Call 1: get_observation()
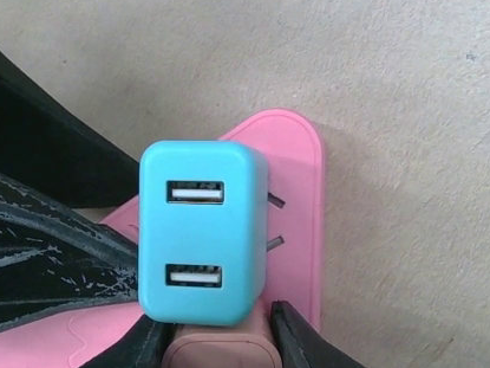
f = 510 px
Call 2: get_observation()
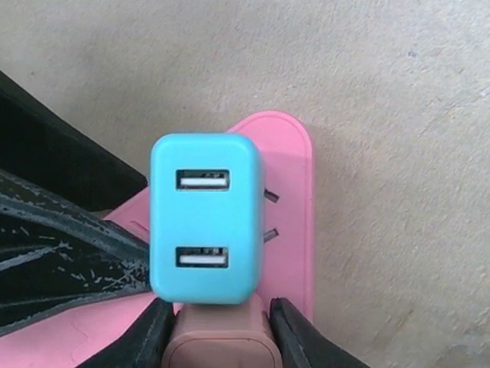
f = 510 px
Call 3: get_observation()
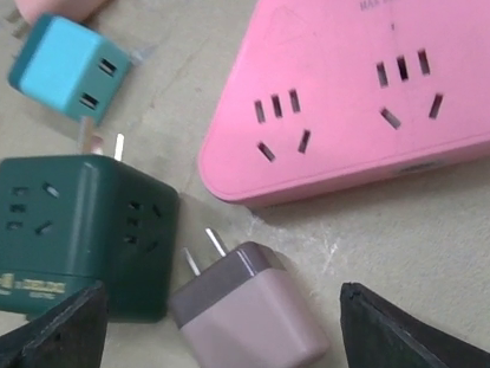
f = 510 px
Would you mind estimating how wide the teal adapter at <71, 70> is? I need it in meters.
0.050
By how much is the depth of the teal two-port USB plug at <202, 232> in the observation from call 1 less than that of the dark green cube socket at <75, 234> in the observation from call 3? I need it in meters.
0.059
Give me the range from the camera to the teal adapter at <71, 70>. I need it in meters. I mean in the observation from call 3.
0.231
